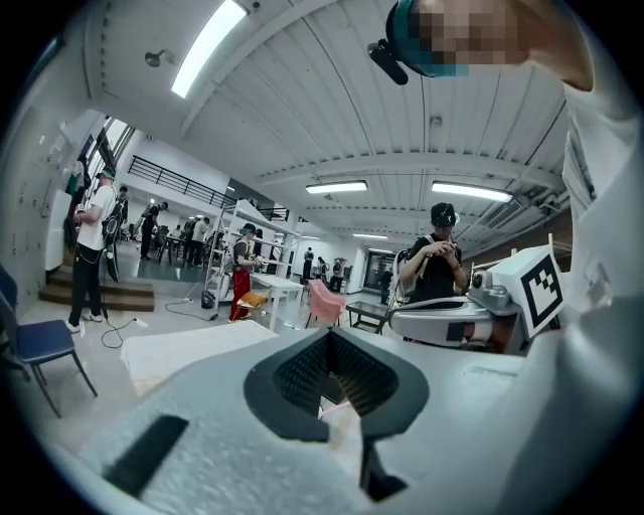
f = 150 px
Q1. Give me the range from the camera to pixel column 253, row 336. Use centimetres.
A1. Roughly 60.3 centimetres.

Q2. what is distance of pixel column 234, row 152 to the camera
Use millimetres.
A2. About 2268 millimetres from the camera.

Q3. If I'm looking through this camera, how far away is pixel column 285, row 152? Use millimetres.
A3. 2229 millimetres.

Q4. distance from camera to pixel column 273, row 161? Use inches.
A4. Around 98.9 inches.

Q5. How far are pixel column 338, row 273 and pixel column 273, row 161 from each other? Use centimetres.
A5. 334.4 centimetres

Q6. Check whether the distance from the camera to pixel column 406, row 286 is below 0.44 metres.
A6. No

